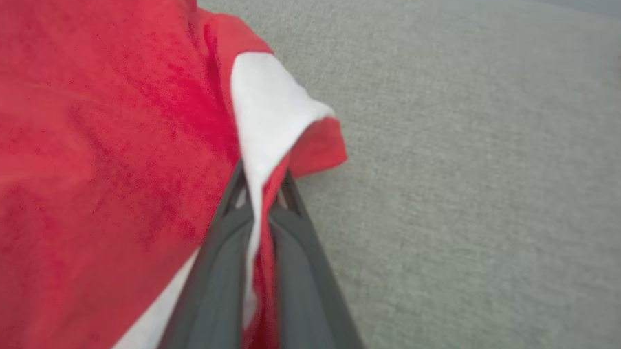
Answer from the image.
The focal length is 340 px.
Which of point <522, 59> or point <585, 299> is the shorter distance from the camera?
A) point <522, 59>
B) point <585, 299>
B) point <585, 299>
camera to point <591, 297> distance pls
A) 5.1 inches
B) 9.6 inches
A) 5.1 inches
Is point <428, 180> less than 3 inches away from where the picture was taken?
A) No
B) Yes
A) No
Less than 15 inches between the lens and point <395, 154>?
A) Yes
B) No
A) Yes
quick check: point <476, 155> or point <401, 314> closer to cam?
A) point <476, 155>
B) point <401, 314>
B) point <401, 314>
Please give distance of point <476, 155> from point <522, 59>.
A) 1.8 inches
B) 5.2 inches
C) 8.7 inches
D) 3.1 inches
D) 3.1 inches
